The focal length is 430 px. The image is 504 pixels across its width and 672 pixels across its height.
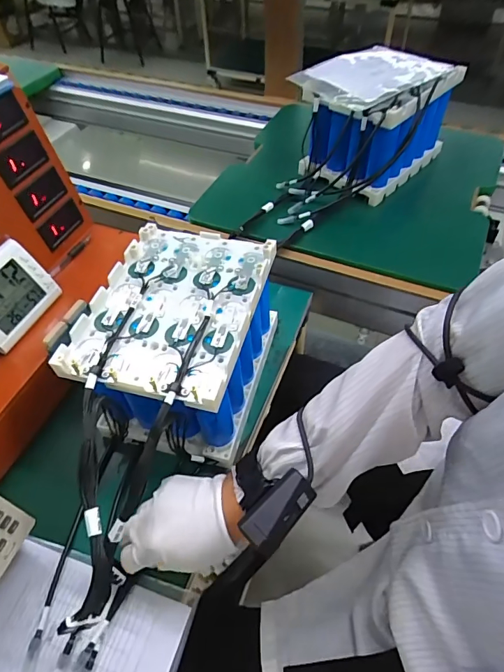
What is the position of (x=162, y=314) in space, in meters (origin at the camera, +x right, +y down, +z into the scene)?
(-0.100, -0.024, 0.478)

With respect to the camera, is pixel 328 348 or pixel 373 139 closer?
pixel 373 139

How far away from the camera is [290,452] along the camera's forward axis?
1.307 feet

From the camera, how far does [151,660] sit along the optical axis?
0.411m

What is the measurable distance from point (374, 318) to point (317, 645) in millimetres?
471

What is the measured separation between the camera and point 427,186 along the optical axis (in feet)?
2.966

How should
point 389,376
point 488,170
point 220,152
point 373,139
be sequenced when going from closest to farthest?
point 389,376, point 373,139, point 488,170, point 220,152

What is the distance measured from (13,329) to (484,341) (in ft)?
1.672

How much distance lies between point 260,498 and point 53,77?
4.437ft

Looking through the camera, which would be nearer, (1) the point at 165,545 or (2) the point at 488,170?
(1) the point at 165,545

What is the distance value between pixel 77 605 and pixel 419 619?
33.0 centimetres

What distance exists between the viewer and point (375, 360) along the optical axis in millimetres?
396

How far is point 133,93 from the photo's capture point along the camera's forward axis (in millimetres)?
1188

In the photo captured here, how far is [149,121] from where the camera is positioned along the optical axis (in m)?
1.170

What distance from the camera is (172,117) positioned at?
3.774ft

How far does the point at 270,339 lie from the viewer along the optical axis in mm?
617

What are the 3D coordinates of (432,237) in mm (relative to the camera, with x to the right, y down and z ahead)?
(398, -216, 950)

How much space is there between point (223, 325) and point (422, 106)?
55.3 cm

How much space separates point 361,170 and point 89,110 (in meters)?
0.884

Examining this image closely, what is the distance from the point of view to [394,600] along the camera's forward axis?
1.338ft

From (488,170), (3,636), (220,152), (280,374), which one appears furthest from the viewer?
(220,152)

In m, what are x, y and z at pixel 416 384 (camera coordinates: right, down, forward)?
(0.138, 0.041, 0.361)

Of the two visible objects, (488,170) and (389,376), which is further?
(488,170)
